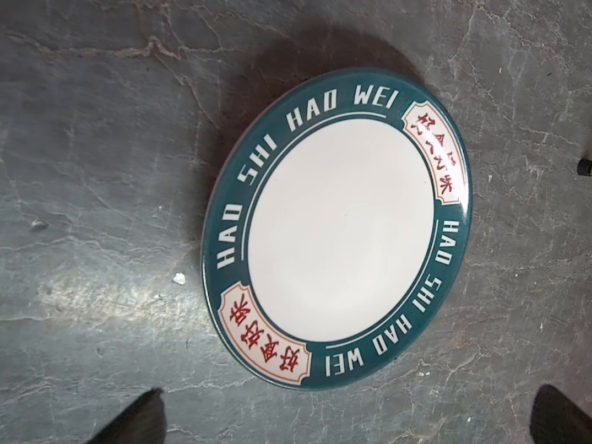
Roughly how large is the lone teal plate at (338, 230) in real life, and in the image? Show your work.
Real span: about 17.8 cm
Edge pixels: (314, 390), (358, 69)
Span in the image = sqrt((358 - 314)^2 + (390 - 69)^2) = 324 px
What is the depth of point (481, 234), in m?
0.325
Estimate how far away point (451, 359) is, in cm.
34.2
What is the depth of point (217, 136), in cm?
19.3
